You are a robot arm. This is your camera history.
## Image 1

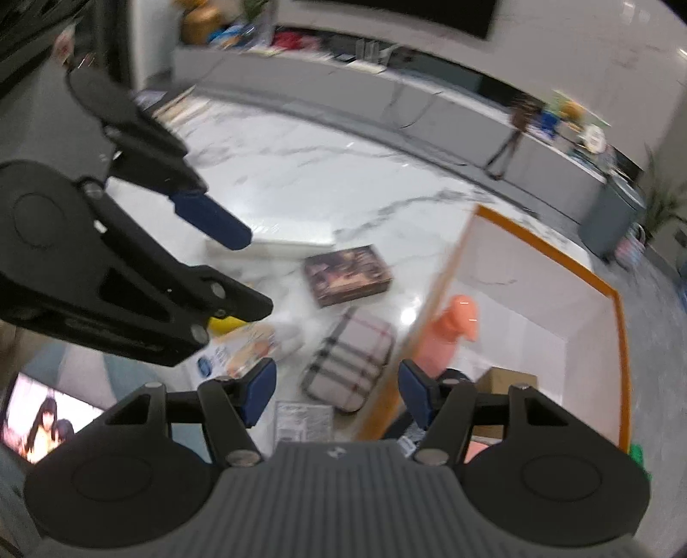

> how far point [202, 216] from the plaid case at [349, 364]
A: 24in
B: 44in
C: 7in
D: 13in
C
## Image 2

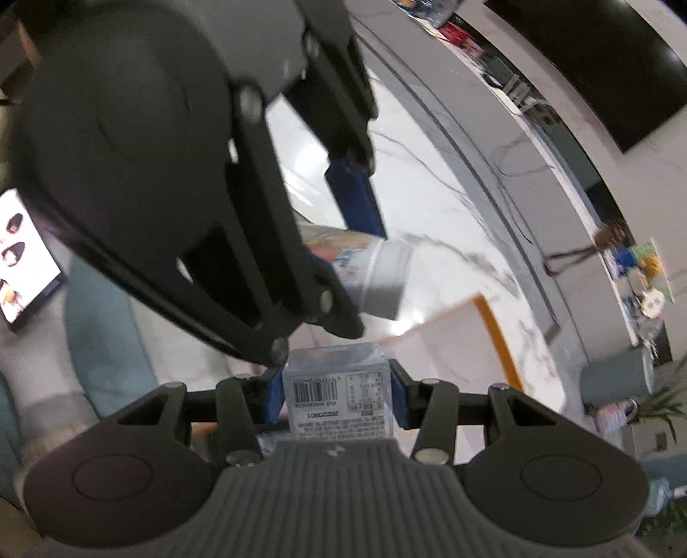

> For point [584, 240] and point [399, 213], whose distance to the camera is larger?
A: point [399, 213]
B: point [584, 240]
B
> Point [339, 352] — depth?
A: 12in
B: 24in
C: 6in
C
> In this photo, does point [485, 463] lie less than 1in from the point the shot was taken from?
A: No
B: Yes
A
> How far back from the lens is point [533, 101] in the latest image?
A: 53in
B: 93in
A
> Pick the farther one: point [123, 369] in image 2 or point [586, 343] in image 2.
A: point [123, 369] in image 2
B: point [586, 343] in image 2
B
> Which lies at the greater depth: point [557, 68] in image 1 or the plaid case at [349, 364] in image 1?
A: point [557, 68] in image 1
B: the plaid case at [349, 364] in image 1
A
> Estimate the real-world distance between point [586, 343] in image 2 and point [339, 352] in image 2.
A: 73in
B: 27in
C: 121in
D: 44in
A
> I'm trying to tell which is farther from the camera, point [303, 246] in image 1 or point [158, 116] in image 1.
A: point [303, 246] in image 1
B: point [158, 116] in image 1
B
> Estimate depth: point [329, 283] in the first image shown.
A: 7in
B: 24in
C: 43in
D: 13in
D
